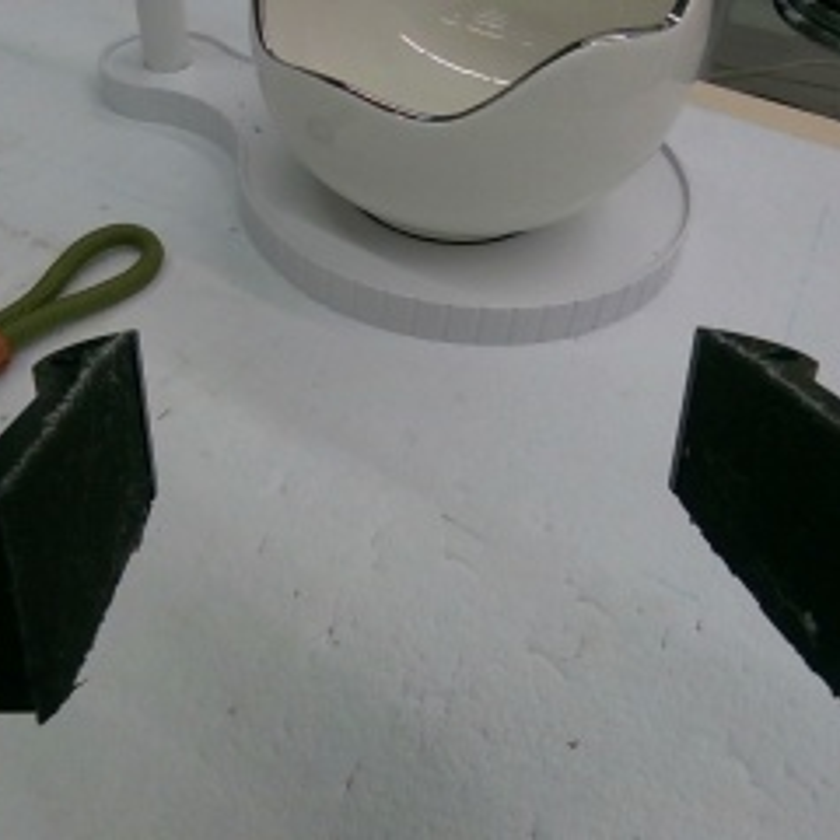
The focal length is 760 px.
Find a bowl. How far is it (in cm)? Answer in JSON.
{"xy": [470, 113], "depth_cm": 18.8}
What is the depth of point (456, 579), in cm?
18.4
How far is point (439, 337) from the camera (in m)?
0.238
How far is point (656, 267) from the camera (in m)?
0.250
